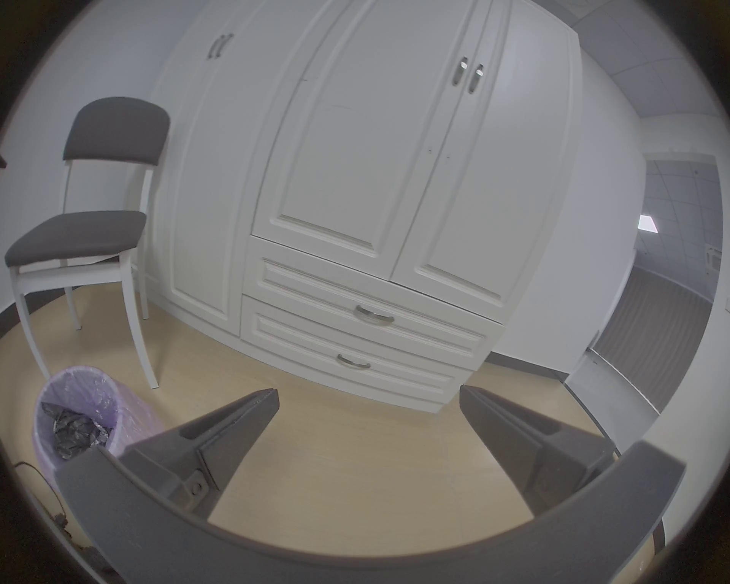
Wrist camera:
Checking: how far is the spot at pixel (487, 337) from my camera right now?
A: 183.3 centimeters
B: 100.1 centimeters
C: 29.8 centimeters
D: 54.6 centimeters
Answer: D
Checking: how far is the spot at pixel (378, 362) from my camera right now?
A: 32.9 centimeters
B: 60.4 centimeters
Answer: B
Checking: how far is the spot at pixel (411, 259) from my camera right now?
A: 34.6 centimeters
B: 69.3 centimeters
C: 98.1 centimeters
D: 49.0 centimeters
Answer: D
Checking: how far is the spot at pixel (277, 364) from my camera right now?
A: 65.0 centimeters
B: 124.8 centimeters
Answer: A
Checking: how far is the spot at pixel (229, 175) from my camera right now?
A: 79.4 centimeters
B: 43.2 centimeters
Answer: B
Checking: how far is the spot at pixel (428, 446) from my camera right now?
A: 54.8 centimeters
B: 128.3 centimeters
C: 83.8 centimeters
D: 196.3 centimeters
Answer: A
Need depth of the spot at pixel (443, 411) from the camera.
A: 71.9 centimeters
B: 43.4 centimeters
Answer: A
Between the spot at pixel (277, 364) and the spot at pixel (378, 362), how far is it?
A: 36.1 centimeters
B: 17.1 centimeters
Answer: A
